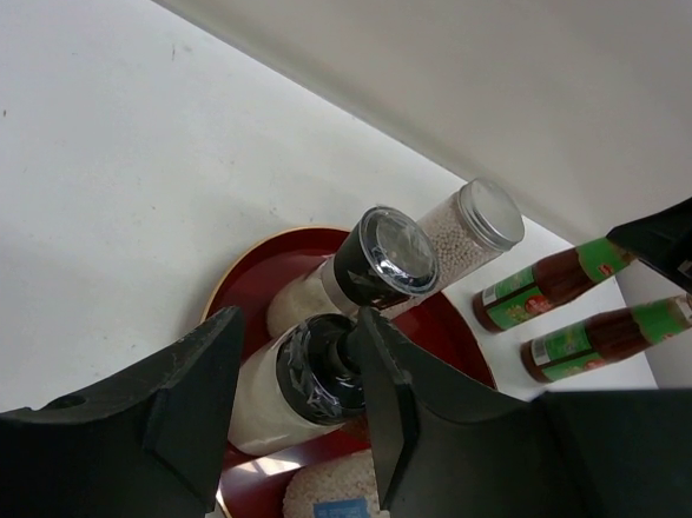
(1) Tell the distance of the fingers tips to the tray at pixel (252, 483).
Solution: 0.197 m
